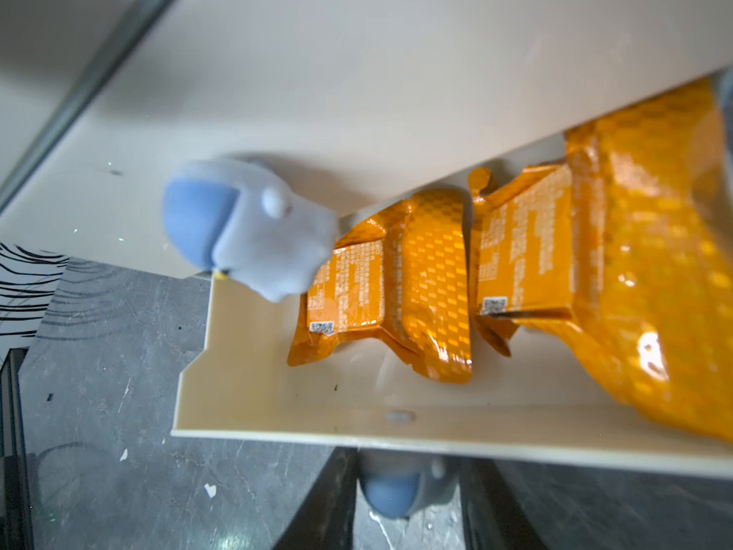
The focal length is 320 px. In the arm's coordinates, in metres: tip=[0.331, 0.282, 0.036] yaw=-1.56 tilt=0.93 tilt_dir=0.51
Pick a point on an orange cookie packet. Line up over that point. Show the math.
Orange cookie packet: at (387, 291)
Where the gripper would land: (410, 444)
Error right in the image: about -0.006 m
Error up in the image: about 0.042 m
Image right, in the arm's axes = (cos(yaw), sin(yaw)) = (cos(-1.56), sin(-1.56)) = (0.011, -1.000)
Image up, in the arm's axes = (-sin(yaw), cos(yaw)) = (1.000, 0.011)
Move = error right * image right + error up * image up = -0.006 * (0.011, -1.000) + 0.042 * (1.000, 0.011) = (0.042, 0.006) m
New position = tip + move = (0.331, 0.282) + (0.042, 0.006) = (0.373, 0.288) m
Length of the move = sqrt(0.042^2 + 0.006^2) = 0.042 m
Lined up already (within 0.02 m)? 0.042 >= 0.02, so no
